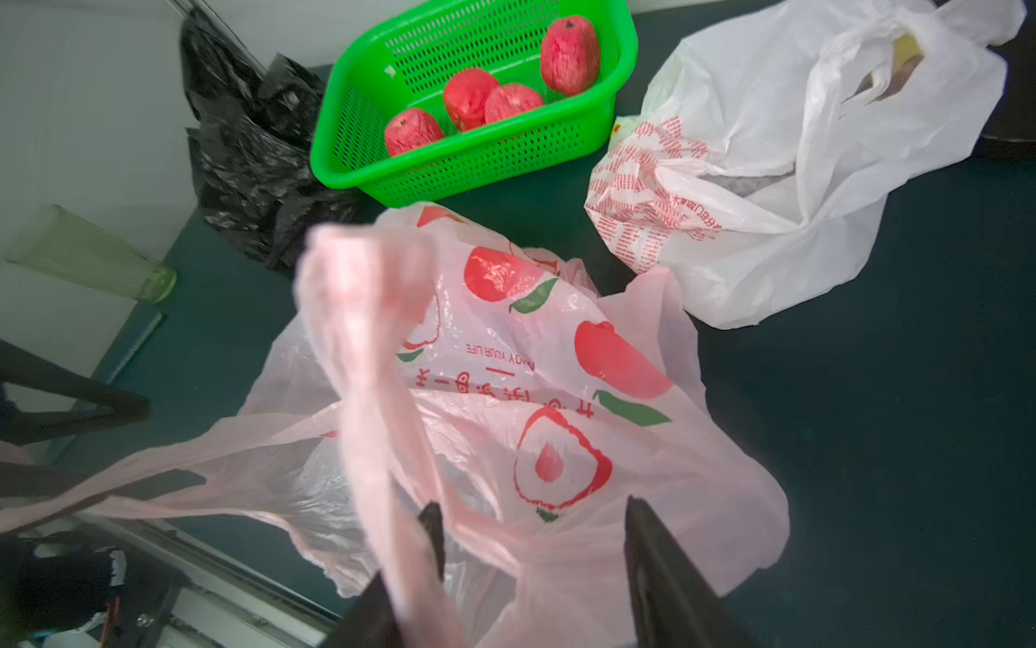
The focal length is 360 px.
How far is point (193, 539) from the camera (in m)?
0.383
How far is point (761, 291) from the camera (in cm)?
27.8
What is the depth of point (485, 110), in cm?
41.6
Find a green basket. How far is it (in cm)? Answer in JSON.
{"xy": [390, 75], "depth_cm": 52.4}
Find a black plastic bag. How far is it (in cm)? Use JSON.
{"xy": [264, 198], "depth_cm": 46.8}
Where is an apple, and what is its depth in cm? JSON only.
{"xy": [411, 131], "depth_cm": 44.0}
